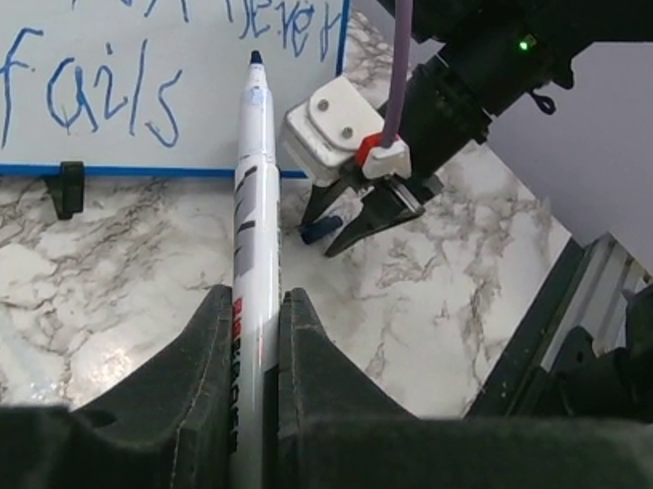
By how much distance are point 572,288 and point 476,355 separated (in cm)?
21.7

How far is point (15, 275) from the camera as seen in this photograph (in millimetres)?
336

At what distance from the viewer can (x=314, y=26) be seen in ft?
1.502

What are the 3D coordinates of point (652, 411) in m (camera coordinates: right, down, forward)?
(0.239, 0.123, 0.477)

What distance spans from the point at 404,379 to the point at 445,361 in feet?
0.176

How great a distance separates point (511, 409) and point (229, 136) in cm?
31.1

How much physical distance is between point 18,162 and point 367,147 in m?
0.199

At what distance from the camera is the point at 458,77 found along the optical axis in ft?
1.237

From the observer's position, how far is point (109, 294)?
0.364 metres

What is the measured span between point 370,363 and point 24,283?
0.238 m

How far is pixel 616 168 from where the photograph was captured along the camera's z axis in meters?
0.748

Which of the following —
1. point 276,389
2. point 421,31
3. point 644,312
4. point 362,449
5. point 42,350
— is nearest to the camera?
point 362,449

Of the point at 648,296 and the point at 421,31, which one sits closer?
the point at 421,31

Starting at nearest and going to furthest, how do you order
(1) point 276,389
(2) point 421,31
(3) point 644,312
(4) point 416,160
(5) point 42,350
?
(1) point 276,389 < (5) point 42,350 < (2) point 421,31 < (4) point 416,160 < (3) point 644,312

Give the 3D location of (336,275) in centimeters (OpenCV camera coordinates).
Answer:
(0.7, 2.4, 48.5)

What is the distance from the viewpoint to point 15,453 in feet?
0.115

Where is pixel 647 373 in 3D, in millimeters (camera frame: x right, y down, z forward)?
(234, 94, 473)

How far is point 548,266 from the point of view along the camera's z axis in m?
0.680

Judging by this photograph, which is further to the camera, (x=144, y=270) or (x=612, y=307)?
(x=612, y=307)

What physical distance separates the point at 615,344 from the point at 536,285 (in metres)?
0.108

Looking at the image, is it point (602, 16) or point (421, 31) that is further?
point (421, 31)

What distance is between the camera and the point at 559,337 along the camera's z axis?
61.4 centimetres

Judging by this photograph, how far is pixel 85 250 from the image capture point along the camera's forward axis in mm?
371
